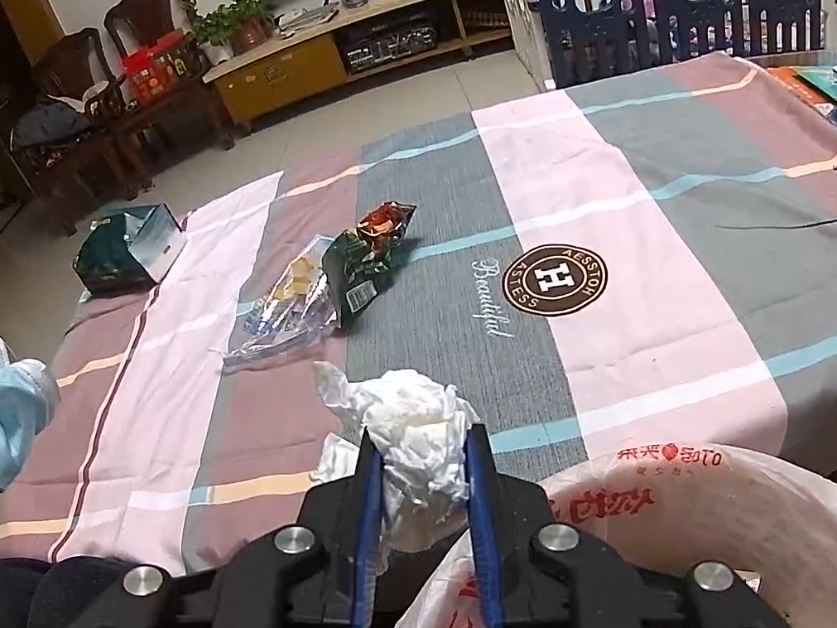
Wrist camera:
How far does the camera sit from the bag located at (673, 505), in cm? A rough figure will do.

Approx. 26 cm

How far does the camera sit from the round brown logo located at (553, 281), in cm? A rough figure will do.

Approx. 39 cm

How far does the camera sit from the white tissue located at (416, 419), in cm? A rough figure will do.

Approx. 11 cm

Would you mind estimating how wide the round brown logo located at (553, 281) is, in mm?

Approx. 82 mm

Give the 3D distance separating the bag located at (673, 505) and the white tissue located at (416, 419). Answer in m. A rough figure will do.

Approx. 0.23 m

